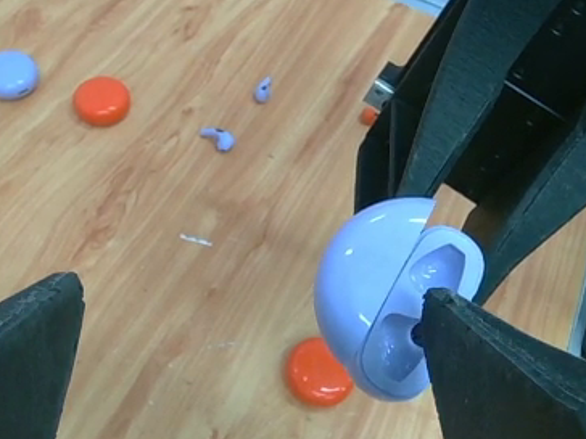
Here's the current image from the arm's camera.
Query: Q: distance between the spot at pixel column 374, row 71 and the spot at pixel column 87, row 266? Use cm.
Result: 34.1 cm
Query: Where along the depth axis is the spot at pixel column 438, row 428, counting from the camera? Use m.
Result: 0.448 m
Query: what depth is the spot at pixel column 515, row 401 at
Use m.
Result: 0.096 m
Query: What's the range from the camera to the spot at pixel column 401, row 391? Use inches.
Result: 6.3 in
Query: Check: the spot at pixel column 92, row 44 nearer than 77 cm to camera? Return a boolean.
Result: true
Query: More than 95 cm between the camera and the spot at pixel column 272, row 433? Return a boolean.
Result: false
